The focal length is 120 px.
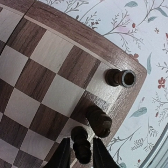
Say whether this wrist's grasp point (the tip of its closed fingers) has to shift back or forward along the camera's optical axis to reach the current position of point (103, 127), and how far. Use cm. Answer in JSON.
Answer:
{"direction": "back", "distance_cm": 1.7}

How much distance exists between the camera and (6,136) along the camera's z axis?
0.099 meters

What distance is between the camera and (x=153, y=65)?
150 millimetres

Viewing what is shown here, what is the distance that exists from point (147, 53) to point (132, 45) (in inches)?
1.04

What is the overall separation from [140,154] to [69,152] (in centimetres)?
14.3

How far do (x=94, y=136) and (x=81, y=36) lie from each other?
0.329 ft

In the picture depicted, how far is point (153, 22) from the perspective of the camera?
0.146 meters

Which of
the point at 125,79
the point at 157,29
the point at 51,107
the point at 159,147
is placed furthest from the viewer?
the point at 159,147

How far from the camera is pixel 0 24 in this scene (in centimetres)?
8.9

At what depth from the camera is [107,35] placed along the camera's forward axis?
0.135 m

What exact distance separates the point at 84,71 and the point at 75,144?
0.209 feet

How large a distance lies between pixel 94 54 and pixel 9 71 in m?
0.082

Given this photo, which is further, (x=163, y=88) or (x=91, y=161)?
(x=163, y=88)

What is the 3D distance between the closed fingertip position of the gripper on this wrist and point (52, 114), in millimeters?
38

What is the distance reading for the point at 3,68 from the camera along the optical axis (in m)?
0.094

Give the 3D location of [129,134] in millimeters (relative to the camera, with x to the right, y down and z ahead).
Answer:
(66, 71, 152)

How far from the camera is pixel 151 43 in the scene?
0.147 meters

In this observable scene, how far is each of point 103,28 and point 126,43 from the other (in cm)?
3.5

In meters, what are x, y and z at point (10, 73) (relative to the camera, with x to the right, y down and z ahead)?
(-0.068, -0.010, 0.096)

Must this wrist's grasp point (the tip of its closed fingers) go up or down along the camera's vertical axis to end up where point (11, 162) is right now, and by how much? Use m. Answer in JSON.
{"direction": "down", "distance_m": 0.043}

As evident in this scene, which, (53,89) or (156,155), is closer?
(53,89)

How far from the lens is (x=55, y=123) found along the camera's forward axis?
108mm

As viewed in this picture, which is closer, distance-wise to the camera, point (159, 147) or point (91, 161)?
point (91, 161)

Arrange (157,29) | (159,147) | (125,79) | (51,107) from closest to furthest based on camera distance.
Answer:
(125,79), (51,107), (157,29), (159,147)

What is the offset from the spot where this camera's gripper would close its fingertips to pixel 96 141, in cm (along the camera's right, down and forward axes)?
(1.1, -0.6, -1.1)

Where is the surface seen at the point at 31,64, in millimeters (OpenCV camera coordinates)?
(-47, -18, 99)

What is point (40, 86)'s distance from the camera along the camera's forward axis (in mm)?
102
